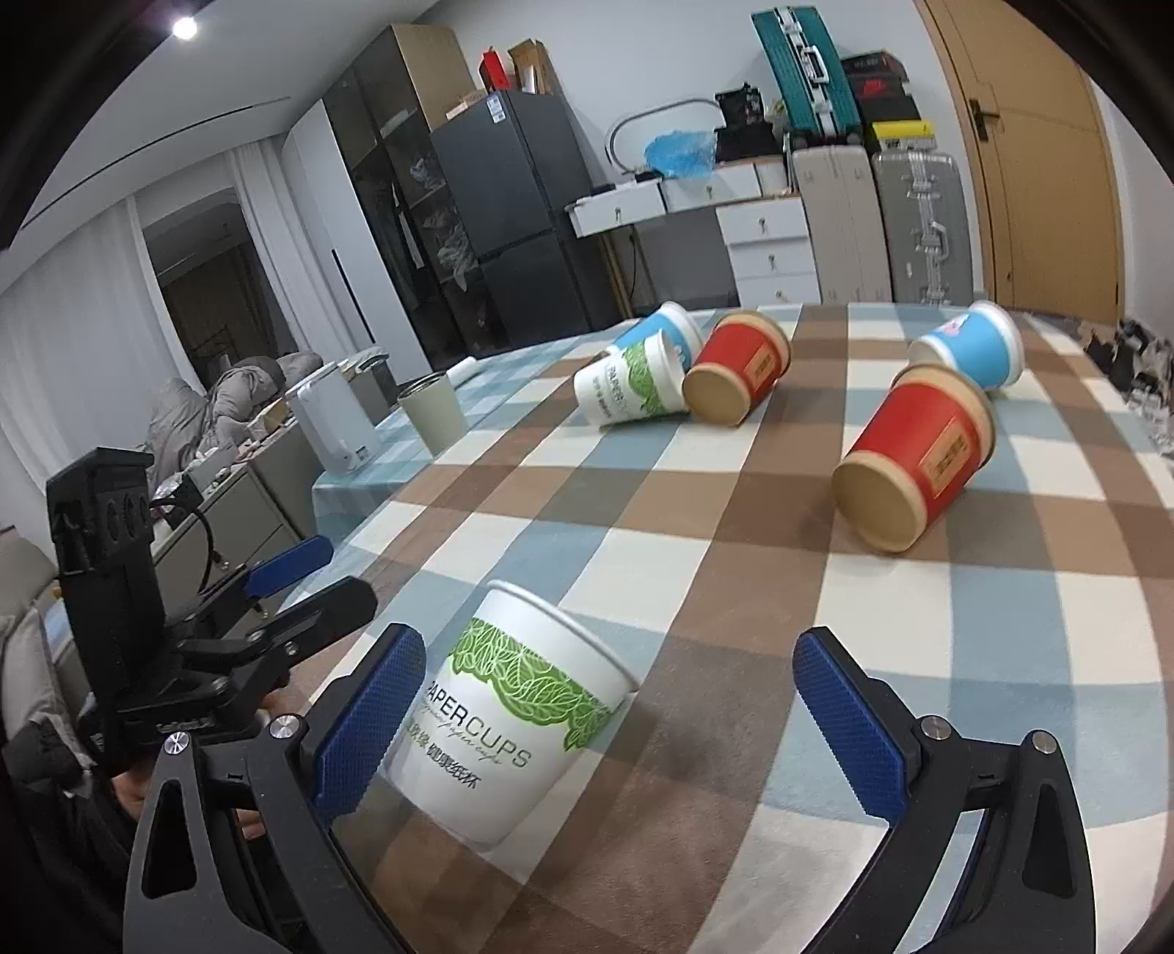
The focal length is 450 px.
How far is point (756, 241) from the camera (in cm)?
158.9
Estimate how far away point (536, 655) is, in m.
0.13
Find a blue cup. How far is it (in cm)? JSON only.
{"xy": [670, 319], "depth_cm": 42.4}
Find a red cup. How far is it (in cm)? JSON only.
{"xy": [931, 432], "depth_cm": 17.5}
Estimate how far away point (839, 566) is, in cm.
21.0
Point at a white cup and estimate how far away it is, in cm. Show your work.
Pixel: (637, 382)
Endpoints: (622, 350), (637, 419)
Size in pixels = sqrt((637 - 622)^2 + (419 - 350)^2) = 71 px
Physical size ≈ 6.2 cm
Depth = focal length * physical size / size in pixels = 450 * 6.2 / 71 = 39.3 cm
